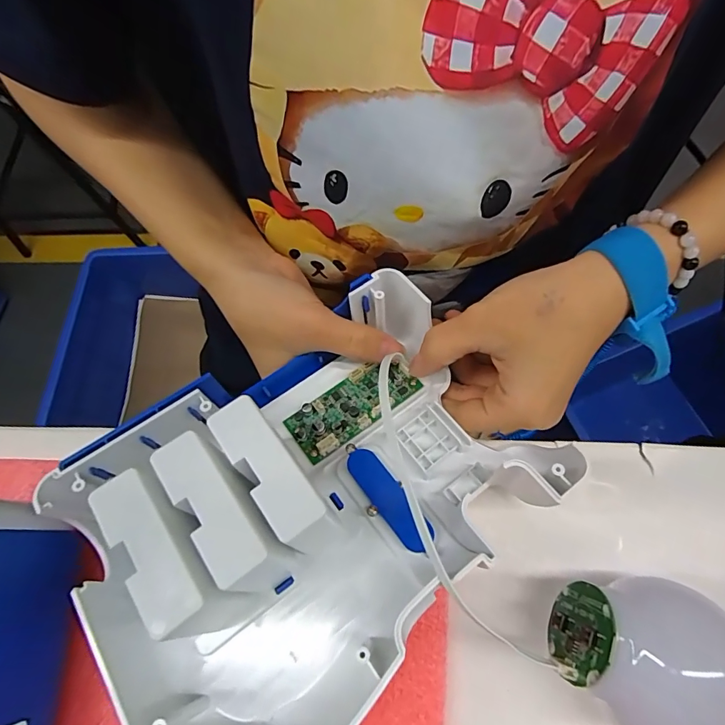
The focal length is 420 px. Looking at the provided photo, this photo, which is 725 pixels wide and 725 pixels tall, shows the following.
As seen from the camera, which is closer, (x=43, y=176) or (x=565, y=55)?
(x=565, y=55)

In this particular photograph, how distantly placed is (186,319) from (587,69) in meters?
1.083

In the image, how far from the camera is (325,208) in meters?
0.208

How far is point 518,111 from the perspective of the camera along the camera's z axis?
17.6 centimetres

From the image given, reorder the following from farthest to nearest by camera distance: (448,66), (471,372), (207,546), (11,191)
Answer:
(11,191) → (471,372) → (448,66) → (207,546)

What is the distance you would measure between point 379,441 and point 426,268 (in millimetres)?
103

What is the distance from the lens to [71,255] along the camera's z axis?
1.346 metres

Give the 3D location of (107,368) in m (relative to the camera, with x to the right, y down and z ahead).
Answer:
(-0.528, 0.018, 0.913)

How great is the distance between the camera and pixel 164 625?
0.426ft

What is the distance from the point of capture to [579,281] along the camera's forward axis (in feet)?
0.583

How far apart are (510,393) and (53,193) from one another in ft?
5.124

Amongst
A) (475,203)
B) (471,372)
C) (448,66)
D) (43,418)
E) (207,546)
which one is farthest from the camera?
(43,418)

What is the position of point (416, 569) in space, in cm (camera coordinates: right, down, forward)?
(2.3, 8.7, 16.9)

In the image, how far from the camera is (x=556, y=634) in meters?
0.155

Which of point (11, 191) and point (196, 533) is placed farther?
point (11, 191)

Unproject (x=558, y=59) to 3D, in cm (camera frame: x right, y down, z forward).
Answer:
(7.3, -11.1, 16.1)

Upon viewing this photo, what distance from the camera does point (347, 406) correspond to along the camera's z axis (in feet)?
0.730

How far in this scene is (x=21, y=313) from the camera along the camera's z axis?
1239mm

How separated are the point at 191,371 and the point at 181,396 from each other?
0.971m

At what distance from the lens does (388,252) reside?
0.757ft

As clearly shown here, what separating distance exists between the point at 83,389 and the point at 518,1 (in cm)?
92.9

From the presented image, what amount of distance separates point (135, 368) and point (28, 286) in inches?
21.87

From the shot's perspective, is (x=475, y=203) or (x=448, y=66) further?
(x=475, y=203)
